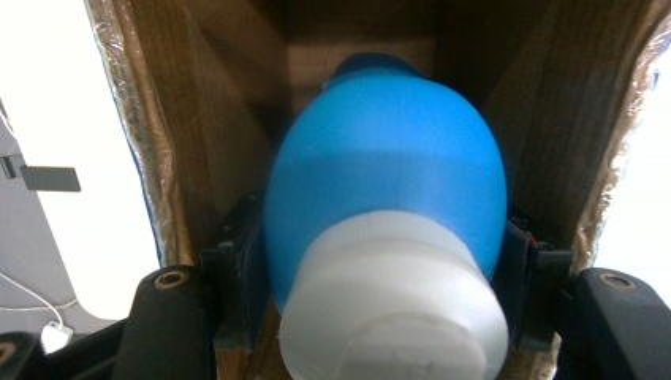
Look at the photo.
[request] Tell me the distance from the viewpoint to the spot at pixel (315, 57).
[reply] Around 24.9 centimetres
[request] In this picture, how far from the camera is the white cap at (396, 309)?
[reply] Around 5.3 centimetres
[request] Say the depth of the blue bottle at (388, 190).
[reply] Around 7.2 centimetres
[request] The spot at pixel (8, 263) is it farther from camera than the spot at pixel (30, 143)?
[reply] Yes
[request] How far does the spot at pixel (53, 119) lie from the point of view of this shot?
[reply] Around 33.6 centimetres
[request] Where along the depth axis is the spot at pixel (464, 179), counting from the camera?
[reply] Around 7.5 centimetres
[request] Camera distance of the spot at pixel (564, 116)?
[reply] Around 8.5 centimetres
